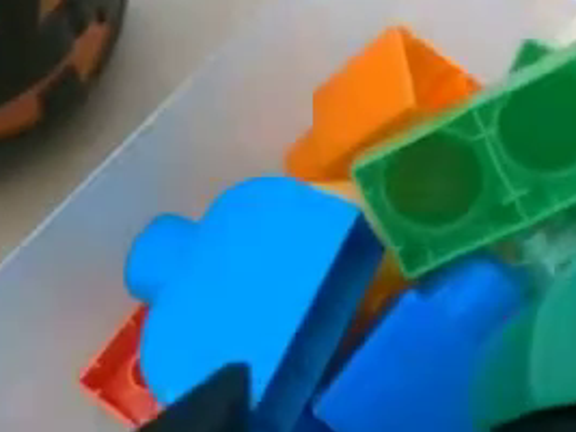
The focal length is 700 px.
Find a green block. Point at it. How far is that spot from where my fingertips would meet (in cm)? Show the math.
Where the fingertips would meet: at (366, 384), depth ≈ 11.0 cm
Green block: at (542, 143), depth ≈ 15.3 cm
Ahead = object depth - fingertip depth = 15.3 - 11.0 = 4.3 cm
Right of the fingertips ≈ 4.3 cm
Down from the fingertips ≈ -4.5 cm
Straight-line distance = √(ahead² + right² + down²) = √(4.3² + 4.3² + (-4.5)²) = 7.6 cm
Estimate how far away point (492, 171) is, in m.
0.154
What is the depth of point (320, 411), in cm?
15.5
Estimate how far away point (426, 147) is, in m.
0.156
